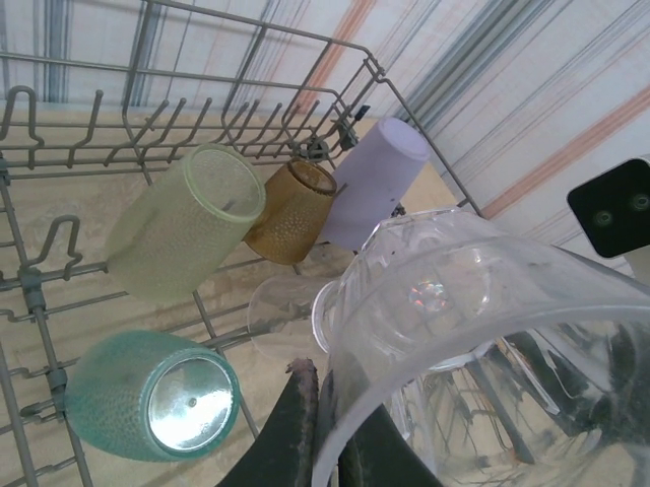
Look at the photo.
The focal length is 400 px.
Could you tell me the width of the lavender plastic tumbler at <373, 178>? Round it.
7cm wide.
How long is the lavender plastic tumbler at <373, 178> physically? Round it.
That's around 14cm.
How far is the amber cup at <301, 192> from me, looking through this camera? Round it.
Roughly 33cm from the viewpoint.
